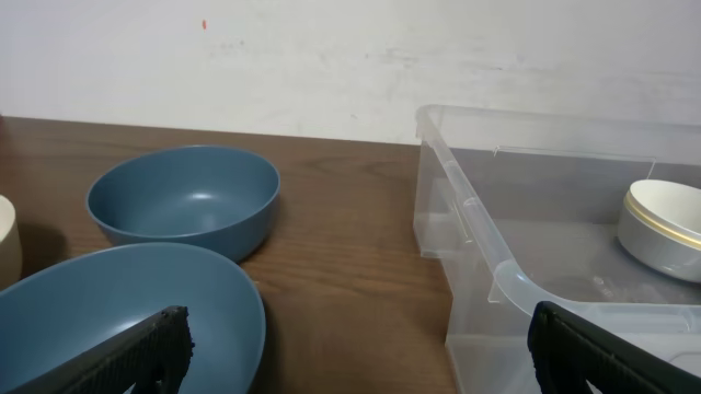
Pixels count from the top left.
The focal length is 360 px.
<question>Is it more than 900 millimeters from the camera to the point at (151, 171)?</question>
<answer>no</answer>
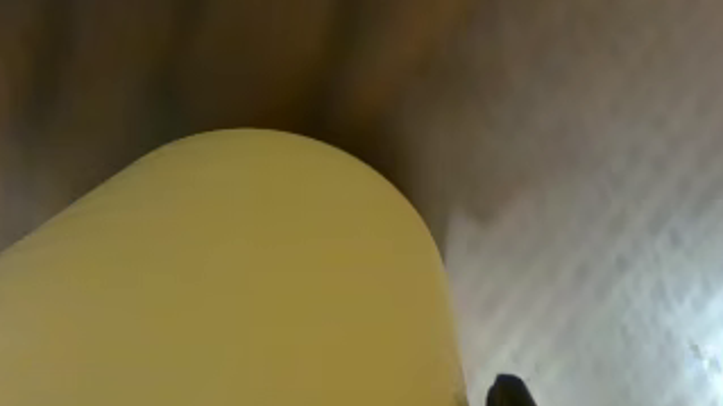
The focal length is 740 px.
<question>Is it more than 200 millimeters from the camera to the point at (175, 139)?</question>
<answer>no</answer>
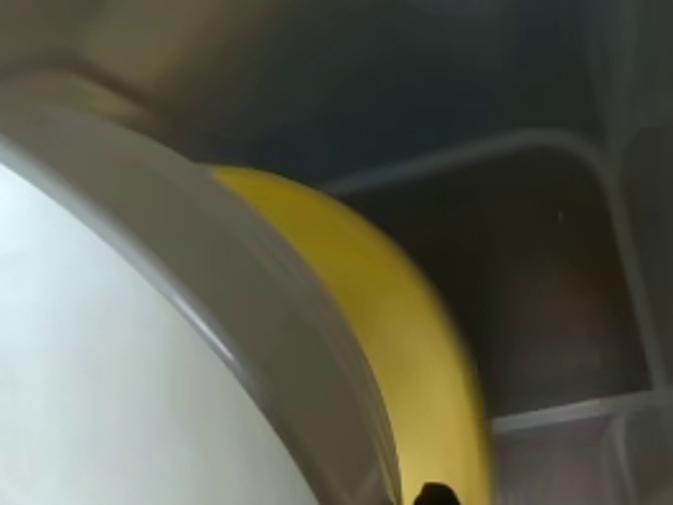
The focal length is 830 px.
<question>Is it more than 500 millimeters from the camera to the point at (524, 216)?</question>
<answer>no</answer>
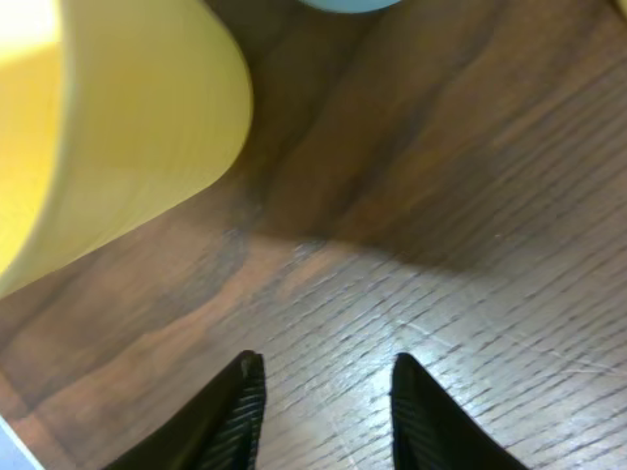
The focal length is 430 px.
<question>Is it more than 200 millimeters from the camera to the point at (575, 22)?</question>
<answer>no</answer>
